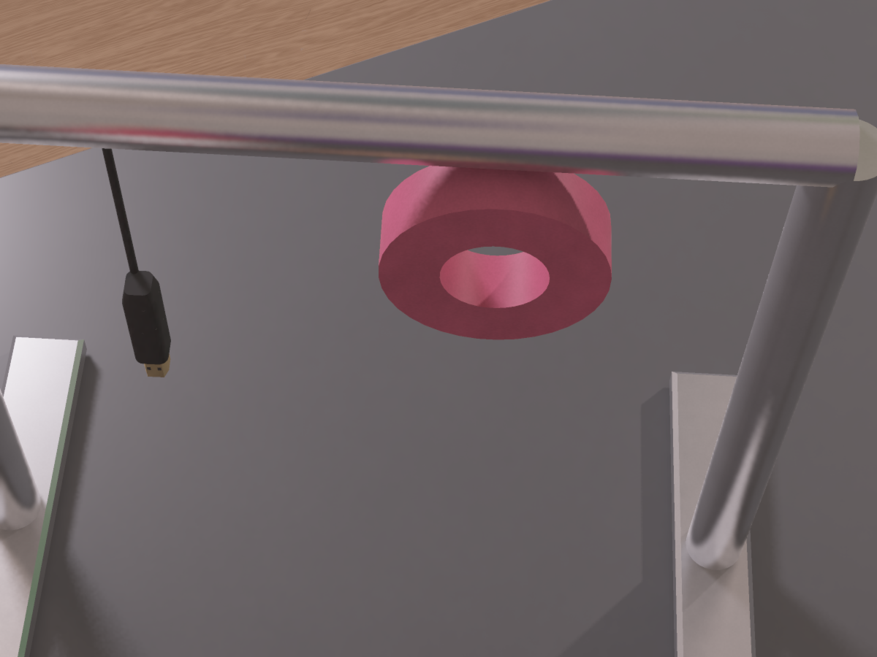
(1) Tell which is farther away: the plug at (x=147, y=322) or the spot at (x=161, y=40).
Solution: The spot at (x=161, y=40).
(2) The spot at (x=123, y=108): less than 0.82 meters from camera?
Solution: Yes.
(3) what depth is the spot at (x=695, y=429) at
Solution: 0.730 meters.
